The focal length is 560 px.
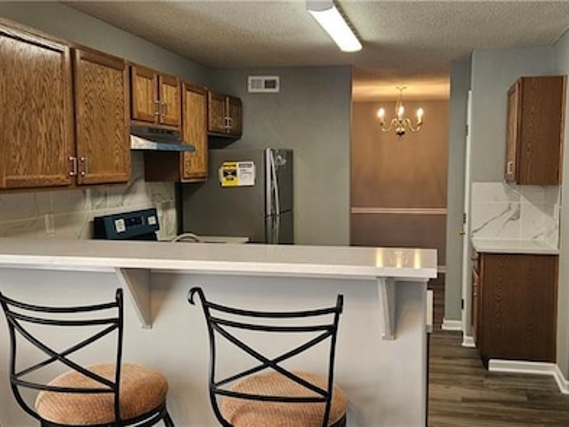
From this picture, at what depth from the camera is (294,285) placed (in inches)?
82.7

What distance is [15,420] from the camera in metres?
2.45

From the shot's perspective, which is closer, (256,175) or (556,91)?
(556,91)

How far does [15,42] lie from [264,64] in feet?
9.33

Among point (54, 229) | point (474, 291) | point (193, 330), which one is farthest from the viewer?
point (474, 291)

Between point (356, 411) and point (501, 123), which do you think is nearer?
point (356, 411)

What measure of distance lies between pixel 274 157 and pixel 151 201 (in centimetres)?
107

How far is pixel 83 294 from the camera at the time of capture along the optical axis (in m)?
2.29

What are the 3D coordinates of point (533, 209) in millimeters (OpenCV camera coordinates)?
(2014, -35, 4402)

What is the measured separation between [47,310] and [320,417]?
3.00ft

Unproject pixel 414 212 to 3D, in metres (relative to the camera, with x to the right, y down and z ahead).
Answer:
(1.89, -0.02, 7.99)

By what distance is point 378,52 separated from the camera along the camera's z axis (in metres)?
4.51

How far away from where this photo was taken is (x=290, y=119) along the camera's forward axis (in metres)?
5.20

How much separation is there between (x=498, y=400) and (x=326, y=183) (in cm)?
244

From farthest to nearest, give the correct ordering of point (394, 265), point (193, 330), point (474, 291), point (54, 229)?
point (474, 291)
point (54, 229)
point (193, 330)
point (394, 265)

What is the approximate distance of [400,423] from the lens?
6.80 feet

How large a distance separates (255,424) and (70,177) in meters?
1.73

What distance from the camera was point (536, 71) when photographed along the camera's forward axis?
4.37m

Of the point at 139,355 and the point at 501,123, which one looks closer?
the point at 139,355

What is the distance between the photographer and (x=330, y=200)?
5.20 meters

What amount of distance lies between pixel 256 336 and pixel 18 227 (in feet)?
5.18

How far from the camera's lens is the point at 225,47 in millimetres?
4346

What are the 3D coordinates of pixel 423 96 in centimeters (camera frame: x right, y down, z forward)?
(187, -158, 741)
